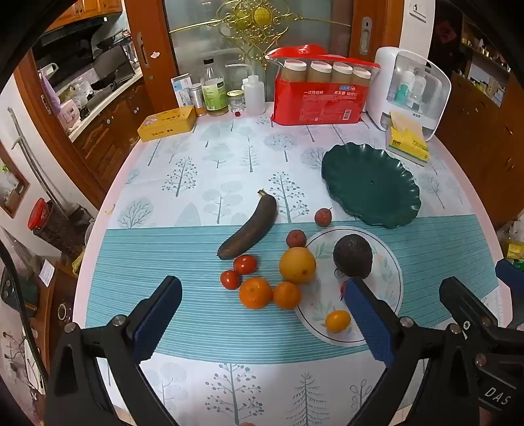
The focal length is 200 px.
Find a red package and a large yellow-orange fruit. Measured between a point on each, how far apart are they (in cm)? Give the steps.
Red package: pixel (301, 102), depth ≈ 44.5 cm
Large yellow-orange fruit: pixel (297, 265), depth ≈ 26.2 cm
Gap across the image ≈ 36.8 cm
Depth gap = 44.5 − 26.2 = 18.3 cm
Distance = √(gap across the image² + depth gap²) = √(36.8² + 18.3²) = 41.1 cm
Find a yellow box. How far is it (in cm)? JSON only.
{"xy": [179, 120], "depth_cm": 49.8}
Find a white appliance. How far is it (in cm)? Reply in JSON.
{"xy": [386, 98], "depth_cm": 41.3}
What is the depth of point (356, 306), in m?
0.09
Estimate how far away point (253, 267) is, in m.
0.29
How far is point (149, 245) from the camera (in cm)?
33.4
